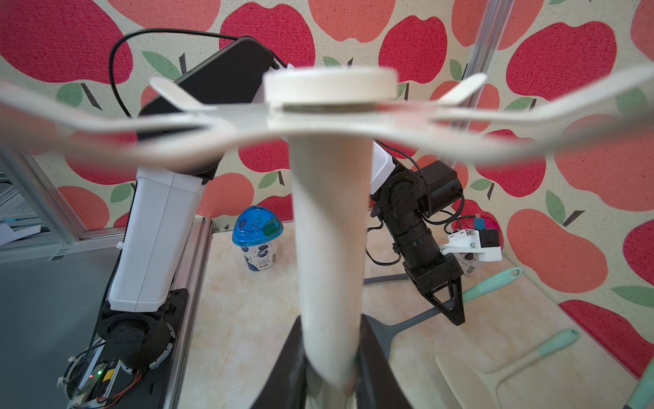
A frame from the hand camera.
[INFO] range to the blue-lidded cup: 446 millimeters
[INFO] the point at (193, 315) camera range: 424 millimeters
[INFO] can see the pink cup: false
